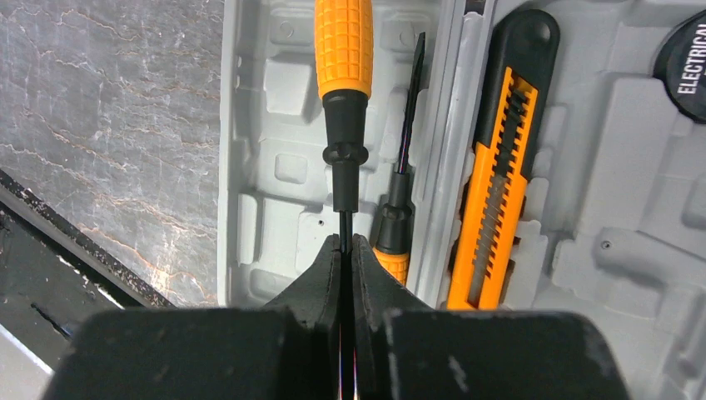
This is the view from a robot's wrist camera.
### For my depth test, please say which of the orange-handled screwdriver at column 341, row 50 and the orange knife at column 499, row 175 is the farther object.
The orange knife

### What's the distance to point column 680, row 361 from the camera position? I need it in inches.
Approximately 6.5 inches

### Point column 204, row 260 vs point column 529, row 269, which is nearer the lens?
Point column 529, row 269

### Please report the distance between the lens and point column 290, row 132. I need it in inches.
Approximately 8.2 inches

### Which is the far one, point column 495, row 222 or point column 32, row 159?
Point column 32, row 159

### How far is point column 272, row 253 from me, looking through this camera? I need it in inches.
Approximately 8.8 inches

